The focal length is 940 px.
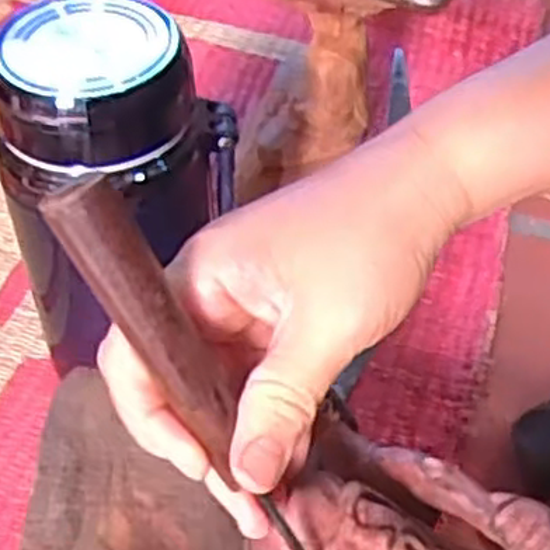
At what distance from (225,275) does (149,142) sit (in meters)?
0.143

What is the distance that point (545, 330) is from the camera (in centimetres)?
56.7

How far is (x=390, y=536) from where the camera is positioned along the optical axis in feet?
1.054

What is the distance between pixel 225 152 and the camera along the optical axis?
448 millimetres

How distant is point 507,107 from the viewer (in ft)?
0.948

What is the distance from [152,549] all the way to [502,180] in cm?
19.8

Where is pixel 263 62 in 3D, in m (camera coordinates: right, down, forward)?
(-0.009, -0.165, 0.720)

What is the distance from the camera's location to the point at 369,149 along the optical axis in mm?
294

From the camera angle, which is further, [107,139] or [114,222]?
[107,139]

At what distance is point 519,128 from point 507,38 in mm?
472

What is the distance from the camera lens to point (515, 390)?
53.6cm

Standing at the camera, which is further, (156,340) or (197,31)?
(197,31)

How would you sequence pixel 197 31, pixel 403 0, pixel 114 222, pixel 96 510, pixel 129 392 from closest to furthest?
pixel 114 222 < pixel 129 392 < pixel 96 510 < pixel 403 0 < pixel 197 31

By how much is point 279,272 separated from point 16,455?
0.278m

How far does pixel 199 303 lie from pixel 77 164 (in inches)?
5.55

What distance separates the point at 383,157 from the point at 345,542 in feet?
0.424

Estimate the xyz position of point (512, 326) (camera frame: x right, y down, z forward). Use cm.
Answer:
(14.4, 3.1, 56.6)

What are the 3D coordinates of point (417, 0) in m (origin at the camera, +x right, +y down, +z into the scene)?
(0.075, -0.144, 0.482)

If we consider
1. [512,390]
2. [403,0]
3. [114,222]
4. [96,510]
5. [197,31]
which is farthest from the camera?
[197,31]

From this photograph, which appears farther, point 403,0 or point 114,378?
point 403,0

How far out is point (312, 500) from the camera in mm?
323

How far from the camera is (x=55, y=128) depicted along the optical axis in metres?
0.391

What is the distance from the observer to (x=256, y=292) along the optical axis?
0.926 feet
